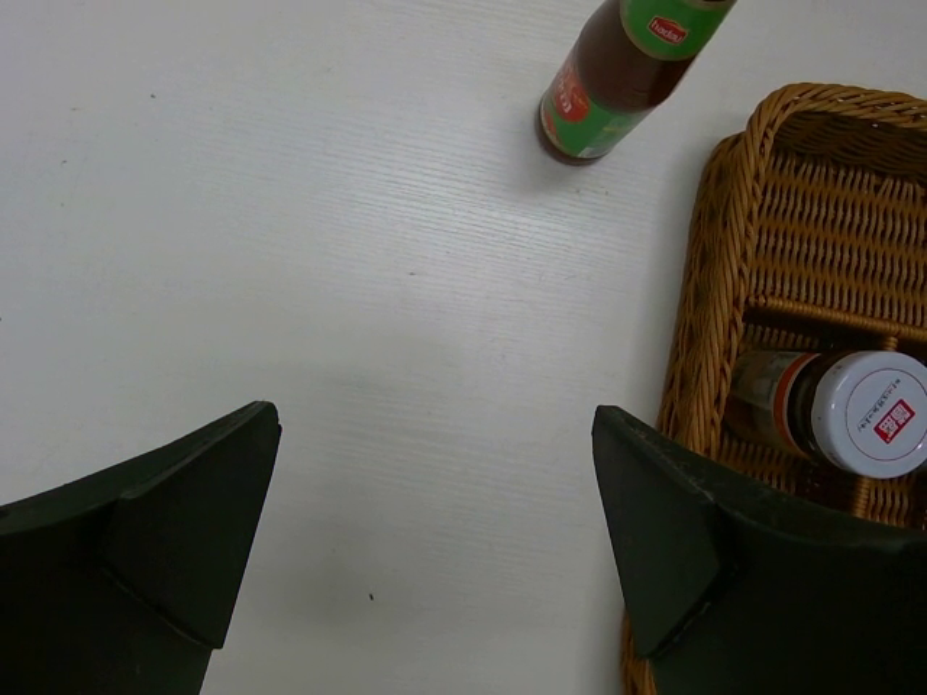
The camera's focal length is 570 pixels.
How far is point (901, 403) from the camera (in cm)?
26.9
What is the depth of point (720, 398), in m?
0.304
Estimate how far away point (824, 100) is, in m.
0.308
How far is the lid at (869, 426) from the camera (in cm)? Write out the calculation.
Actual span ≈ 5.9 cm
Endpoints: (869, 352), (869, 475)
Span in the image = 475 − 352 = 123 px
Distance = focal length × actual span ÷ span in the image = 570 × 5.9 ÷ 123 = 27.3 cm
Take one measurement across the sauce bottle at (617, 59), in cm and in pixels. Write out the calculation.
Actual span ≈ 4.9 cm
Endpoints: (581, 33), (668, 95)
Span in the image = √((668 − 581)² + (95 − 33)²) = 107 px
